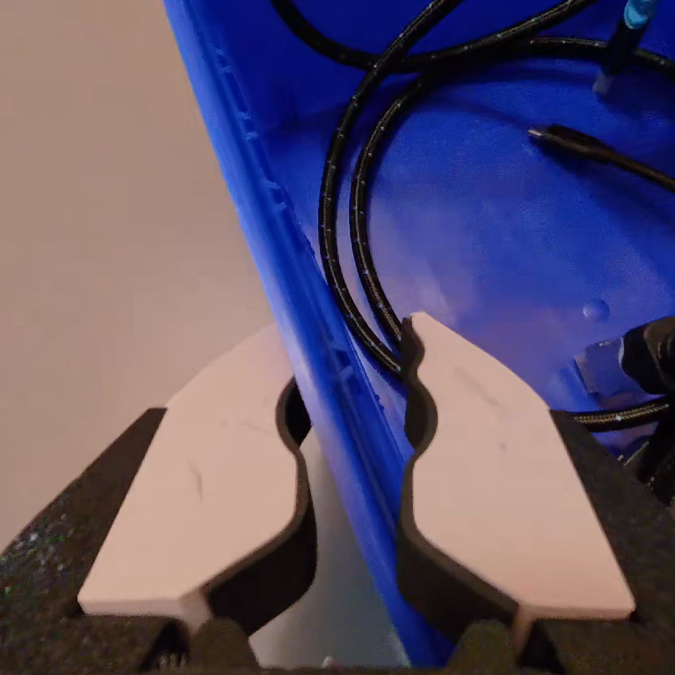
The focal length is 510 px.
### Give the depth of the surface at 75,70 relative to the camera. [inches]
10in

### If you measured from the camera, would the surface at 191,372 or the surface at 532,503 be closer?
the surface at 532,503

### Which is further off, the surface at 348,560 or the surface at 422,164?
the surface at 422,164

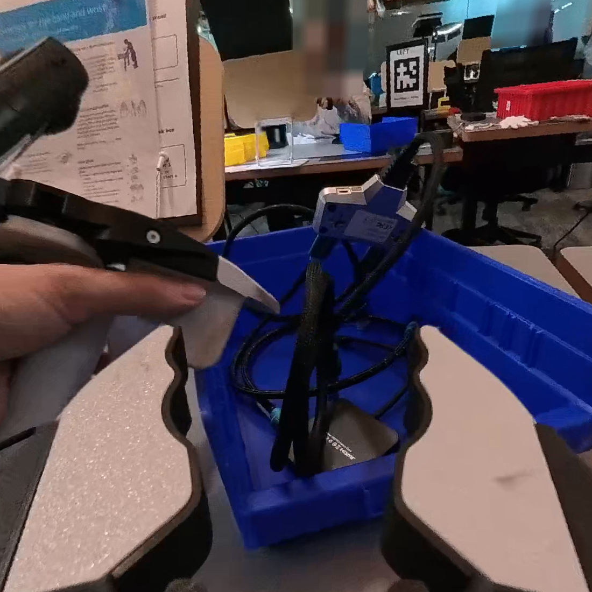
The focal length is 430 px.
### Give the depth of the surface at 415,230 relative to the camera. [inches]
11in

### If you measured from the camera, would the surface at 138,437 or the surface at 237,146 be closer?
the surface at 138,437

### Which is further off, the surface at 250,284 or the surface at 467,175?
the surface at 467,175

